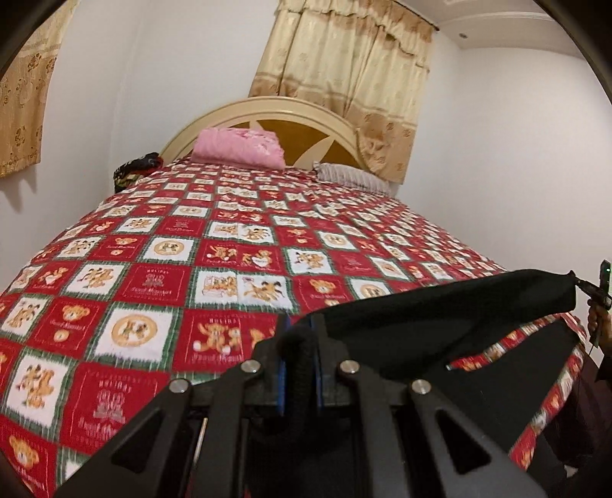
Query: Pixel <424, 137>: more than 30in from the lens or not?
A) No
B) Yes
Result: B
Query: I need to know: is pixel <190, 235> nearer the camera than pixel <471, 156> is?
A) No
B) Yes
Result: B
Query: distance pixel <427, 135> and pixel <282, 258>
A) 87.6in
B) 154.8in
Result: A
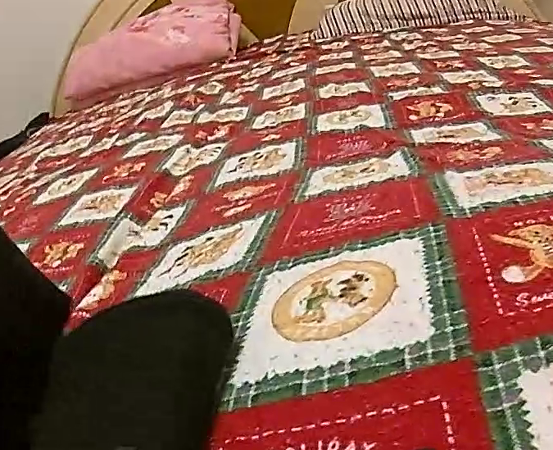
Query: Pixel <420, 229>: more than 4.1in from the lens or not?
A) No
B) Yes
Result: B
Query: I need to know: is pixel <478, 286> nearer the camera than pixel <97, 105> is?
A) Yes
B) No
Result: A
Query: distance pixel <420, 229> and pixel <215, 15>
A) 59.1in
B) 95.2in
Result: A
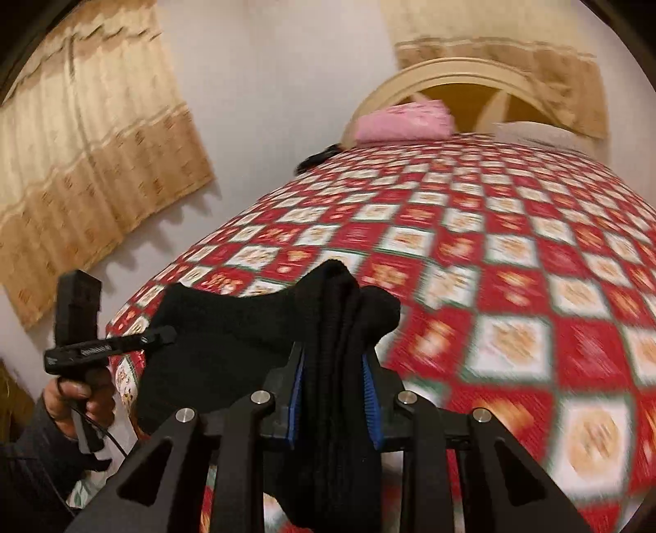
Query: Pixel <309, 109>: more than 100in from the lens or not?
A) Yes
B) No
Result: B
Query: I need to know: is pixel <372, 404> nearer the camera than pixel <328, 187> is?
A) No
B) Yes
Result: B
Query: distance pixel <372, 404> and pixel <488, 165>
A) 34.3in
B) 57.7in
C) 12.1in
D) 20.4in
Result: A
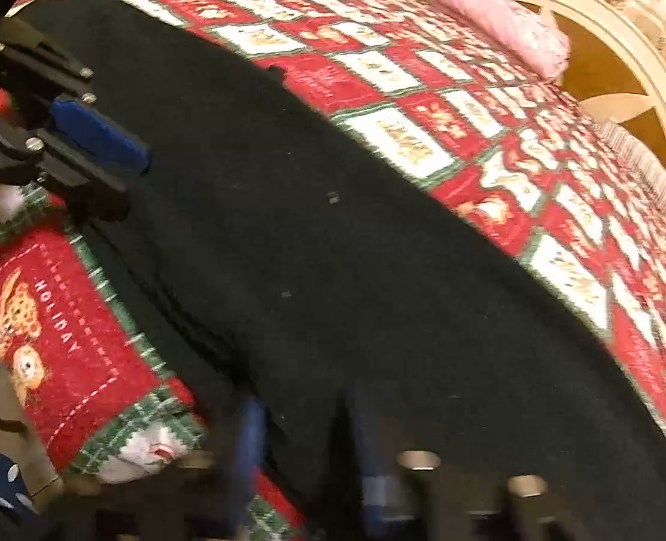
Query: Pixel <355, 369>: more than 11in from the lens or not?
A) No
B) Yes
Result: A
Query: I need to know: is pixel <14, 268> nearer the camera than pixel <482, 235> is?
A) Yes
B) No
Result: A
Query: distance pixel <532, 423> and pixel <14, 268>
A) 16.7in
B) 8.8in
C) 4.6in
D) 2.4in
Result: B
